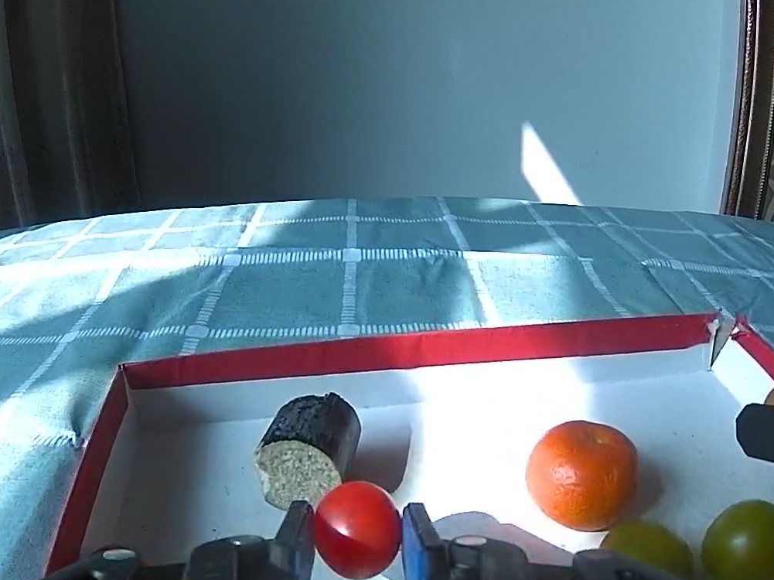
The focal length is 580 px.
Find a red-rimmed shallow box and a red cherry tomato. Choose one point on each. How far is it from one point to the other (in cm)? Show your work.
Red-rimmed shallow box: at (455, 410), depth ≈ 26.1 cm
Red cherry tomato: at (357, 521), depth ≈ 13.9 cm
Offset across the image ≈ 4.9 cm
Depth offset = 26.1 - 13.9 = 12.2 cm
Distance = √(offset across the image² + depth offset²) = √(4.9² + 12.2²) = 13.1 cm
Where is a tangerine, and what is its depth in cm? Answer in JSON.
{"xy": [584, 465], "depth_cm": 18.9}
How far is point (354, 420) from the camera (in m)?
0.22
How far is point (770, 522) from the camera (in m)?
0.16
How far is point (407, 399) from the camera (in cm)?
26.5
